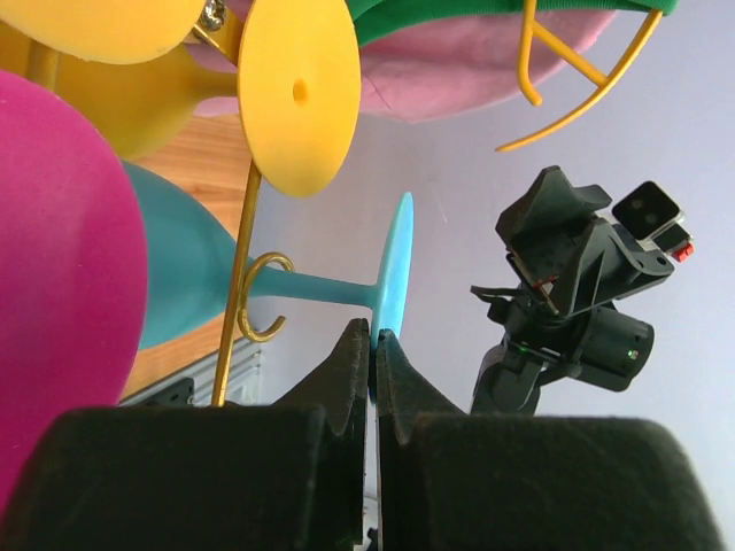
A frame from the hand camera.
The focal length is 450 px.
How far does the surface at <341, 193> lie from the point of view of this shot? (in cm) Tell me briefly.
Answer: From the viewpoint of this photo, the surface at <341, 193> is 78.7 centimetres away.
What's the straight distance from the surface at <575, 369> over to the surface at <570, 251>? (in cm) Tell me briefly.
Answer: distance from the surface at <575, 369> to the surface at <570, 251> is roughly 12.0 centimetres
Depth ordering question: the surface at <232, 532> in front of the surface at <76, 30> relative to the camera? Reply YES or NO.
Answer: YES
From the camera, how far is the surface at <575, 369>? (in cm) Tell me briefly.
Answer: From where the picture was taken, the surface at <575, 369> is about 41.0 centimetres away.
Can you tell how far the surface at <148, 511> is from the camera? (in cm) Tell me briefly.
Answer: From where the picture was taken, the surface at <148, 511> is about 3.0 centimetres away.
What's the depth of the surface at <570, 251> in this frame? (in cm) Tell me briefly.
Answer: The estimated depth of the surface at <570, 251> from the camera is 35.8 centimetres.
